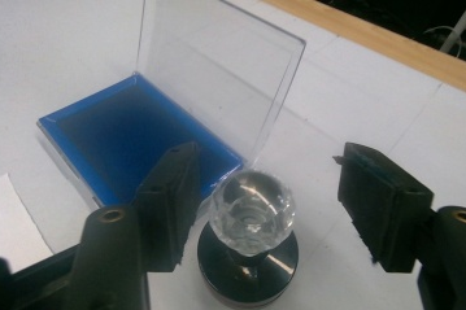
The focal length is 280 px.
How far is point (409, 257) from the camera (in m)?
0.075
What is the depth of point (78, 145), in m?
0.193
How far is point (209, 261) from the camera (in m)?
0.140
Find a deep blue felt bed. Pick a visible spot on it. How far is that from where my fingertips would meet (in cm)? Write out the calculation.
Where the fingertips would meet: pixel (269, 172), depth ≈ 11.2 cm
Deep blue felt bed: pixel (134, 138), depth ≈ 20.0 cm
Ahead = object depth − fingertip depth = 20.0 − 11.2 = 8.8 cm
Right of the fingertips ≈ -8.9 cm
Down from the fingertips ≈ -1.9 cm
Straight-line distance = √(ahead² + right² + down²) = √(8.8² + (-8.9)² + (-1.9)²) = 12.7 cm
